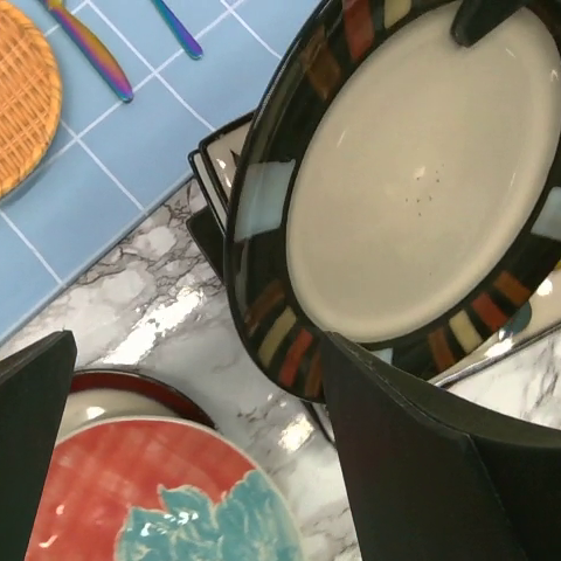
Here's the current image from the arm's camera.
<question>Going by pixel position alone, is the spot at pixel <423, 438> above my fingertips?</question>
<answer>no</answer>
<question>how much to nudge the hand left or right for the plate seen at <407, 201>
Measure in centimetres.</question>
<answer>9.8 cm right</answer>
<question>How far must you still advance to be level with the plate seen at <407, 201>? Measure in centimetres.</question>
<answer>8.9 cm</answer>
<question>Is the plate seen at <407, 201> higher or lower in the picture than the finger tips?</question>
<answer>higher</answer>
